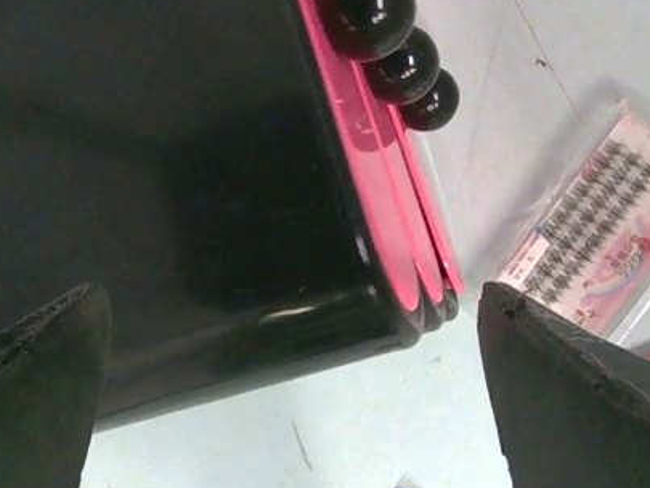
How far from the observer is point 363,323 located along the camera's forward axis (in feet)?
0.589

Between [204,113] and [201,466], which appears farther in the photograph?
[201,466]

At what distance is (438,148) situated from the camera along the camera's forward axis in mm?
350

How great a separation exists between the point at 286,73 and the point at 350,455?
0.235m

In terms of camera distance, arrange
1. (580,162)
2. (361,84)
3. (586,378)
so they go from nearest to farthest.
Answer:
(586,378) < (361,84) < (580,162)

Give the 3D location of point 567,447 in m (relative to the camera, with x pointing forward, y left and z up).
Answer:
(0.103, -0.035, -0.029)

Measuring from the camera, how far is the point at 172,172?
186 millimetres

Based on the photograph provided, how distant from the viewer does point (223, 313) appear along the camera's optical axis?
0.180 meters

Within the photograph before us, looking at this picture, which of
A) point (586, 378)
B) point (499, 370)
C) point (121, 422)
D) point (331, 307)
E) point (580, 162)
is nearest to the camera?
point (586, 378)

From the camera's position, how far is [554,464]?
0.108m

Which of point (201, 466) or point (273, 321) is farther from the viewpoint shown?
point (201, 466)

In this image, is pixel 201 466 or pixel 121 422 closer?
pixel 121 422

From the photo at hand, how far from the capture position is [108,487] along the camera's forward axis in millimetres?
393

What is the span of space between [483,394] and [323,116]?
8.26 inches

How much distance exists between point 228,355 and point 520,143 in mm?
215

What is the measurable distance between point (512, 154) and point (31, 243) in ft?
0.760

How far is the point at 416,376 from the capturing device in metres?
0.349

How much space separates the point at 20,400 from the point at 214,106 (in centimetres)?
10.4

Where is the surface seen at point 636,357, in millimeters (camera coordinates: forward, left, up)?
(102, -45, -16)

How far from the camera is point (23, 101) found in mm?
201

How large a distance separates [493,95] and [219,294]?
21.6 centimetres

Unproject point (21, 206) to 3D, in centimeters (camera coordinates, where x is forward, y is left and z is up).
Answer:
(20.0, 9.0, 1.1)

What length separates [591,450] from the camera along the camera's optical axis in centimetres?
9.5
